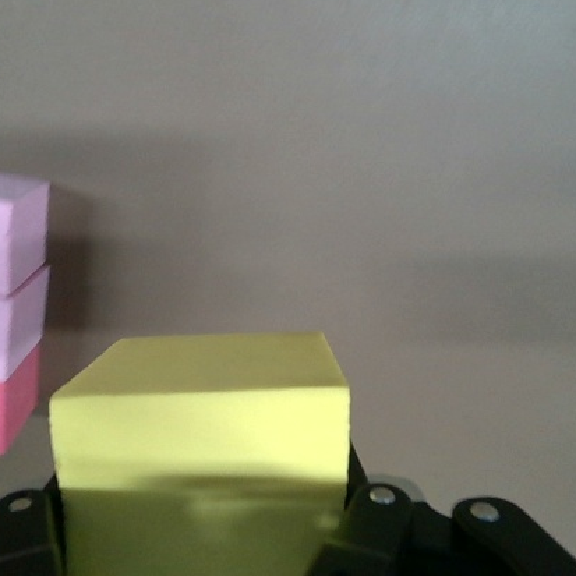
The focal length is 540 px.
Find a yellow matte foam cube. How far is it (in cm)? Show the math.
Position in the image: (201, 446)
Edge pixels: (55, 454), (347, 454)
Size in the image = 347 − 55 = 292 px
True size ≈ 6.0 cm
Depth = focal length × true size ÷ size in the image = 540 × 6.0 ÷ 292 = 11.1 cm
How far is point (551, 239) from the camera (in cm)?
36.1
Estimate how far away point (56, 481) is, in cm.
12.1
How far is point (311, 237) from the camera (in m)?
0.36
